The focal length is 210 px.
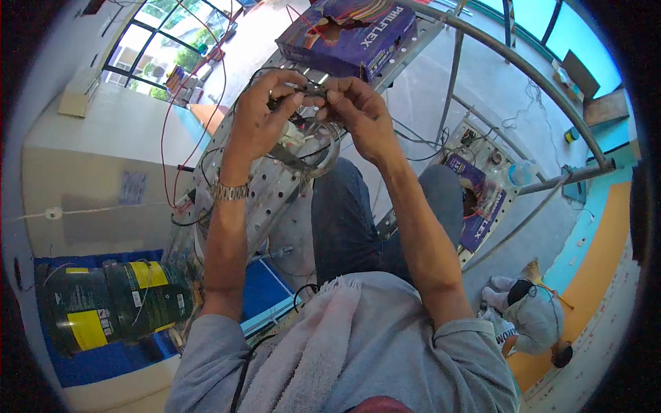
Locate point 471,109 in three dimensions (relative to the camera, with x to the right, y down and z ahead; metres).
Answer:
(0.624, -0.422, 0.651)

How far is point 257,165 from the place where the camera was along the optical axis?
0.52 meters

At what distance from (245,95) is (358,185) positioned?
39.7 centimetres

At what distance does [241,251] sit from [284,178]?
0.21 meters

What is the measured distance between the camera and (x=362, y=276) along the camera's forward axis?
0.41 metres

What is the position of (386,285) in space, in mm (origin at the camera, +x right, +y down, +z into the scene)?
(121, 143, 374)

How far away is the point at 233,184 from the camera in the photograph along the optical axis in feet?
0.93

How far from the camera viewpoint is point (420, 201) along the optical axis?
295 millimetres

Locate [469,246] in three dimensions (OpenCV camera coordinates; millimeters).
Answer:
(516, 128, 609)

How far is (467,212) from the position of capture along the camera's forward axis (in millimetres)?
615

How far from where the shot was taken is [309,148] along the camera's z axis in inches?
18.29

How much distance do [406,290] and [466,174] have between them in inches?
19.76

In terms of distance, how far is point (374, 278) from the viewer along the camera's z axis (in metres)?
0.40

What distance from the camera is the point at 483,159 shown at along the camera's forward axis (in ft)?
2.06

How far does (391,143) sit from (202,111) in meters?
2.92

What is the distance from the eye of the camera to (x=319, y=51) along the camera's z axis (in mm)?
371
